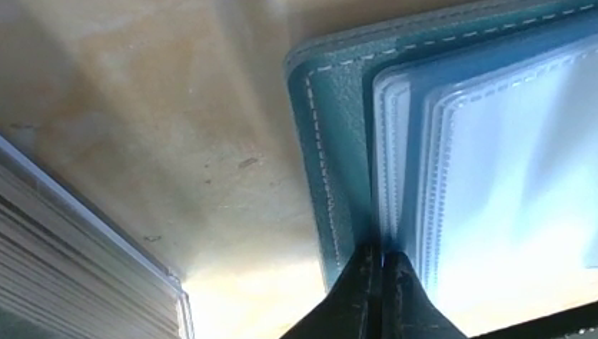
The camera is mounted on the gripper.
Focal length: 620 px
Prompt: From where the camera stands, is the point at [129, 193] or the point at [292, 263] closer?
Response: point at [129, 193]

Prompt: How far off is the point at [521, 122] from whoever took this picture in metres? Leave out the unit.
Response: 0.098

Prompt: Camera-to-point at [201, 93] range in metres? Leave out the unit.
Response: 0.096

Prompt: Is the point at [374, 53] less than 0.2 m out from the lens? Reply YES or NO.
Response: YES

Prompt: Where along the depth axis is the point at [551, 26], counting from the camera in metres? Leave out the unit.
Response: 0.090

